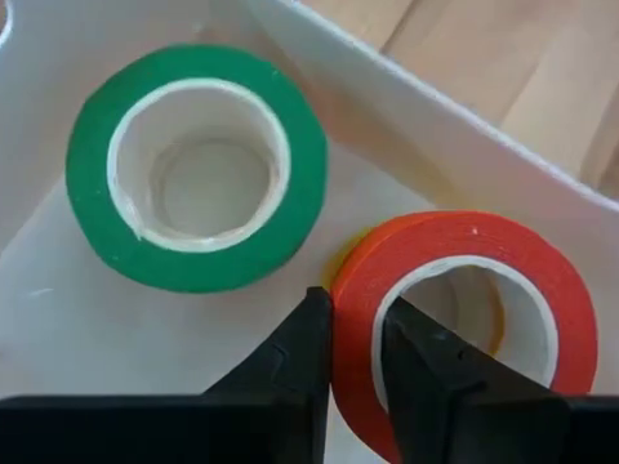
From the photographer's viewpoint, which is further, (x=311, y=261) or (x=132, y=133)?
(x=311, y=261)

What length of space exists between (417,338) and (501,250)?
34mm

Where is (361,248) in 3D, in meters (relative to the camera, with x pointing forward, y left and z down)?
(0.103, -0.013, 0.004)

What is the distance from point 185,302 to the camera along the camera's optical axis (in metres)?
0.142

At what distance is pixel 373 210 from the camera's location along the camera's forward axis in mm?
150

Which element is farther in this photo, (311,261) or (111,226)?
(311,261)

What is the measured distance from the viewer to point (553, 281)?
9.6 cm

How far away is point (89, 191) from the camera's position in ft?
0.313

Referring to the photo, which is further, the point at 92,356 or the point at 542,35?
the point at 542,35

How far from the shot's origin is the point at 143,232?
3.70 inches

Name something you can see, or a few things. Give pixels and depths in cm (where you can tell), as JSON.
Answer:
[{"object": "green tape roll", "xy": [196, 168], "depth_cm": 14.5}, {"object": "orange-red tape roll", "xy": [466, 279]}]

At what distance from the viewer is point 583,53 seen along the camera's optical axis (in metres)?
0.167

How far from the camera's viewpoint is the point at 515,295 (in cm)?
10.1

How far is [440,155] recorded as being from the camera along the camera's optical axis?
0.151 meters

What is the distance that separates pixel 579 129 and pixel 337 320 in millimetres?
135

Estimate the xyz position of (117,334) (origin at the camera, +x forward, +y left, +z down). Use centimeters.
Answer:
(13.9, 6.4, 3.4)

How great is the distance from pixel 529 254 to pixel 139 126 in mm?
95

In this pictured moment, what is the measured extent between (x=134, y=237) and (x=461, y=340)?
72 mm
